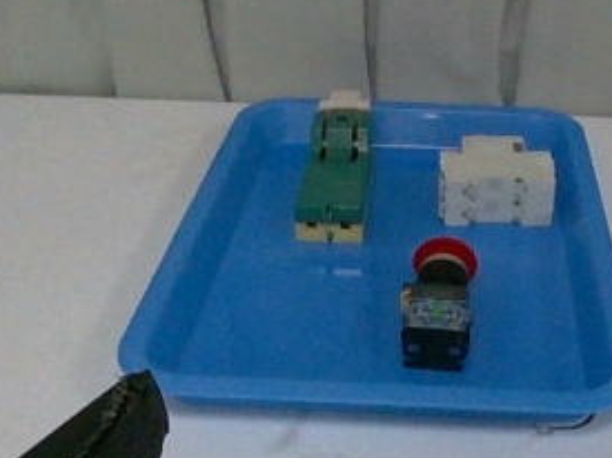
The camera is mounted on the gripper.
The distance from the camera to the spot at (134, 203) is 25.1 inches.
Of the two, the white component at (497, 185) and the button at (439, 299), the one nearest the camera is the button.
The spot at (261, 45) and the green-topped block at (332, 170) differ in depth, and the closer of them is the green-topped block at (332, 170).
From the viewpoint of this photo, the spot at (464, 345) is 18.3 inches away.
The vector from the green-topped block at (332, 170) to the white component at (497, 185) has a length of 4.4 inches.
In camera coordinates, the spot at (76, 223) has a depth of 24.4 inches.
The picture puts the spot at (517, 221) at a depth of 23.3 inches.
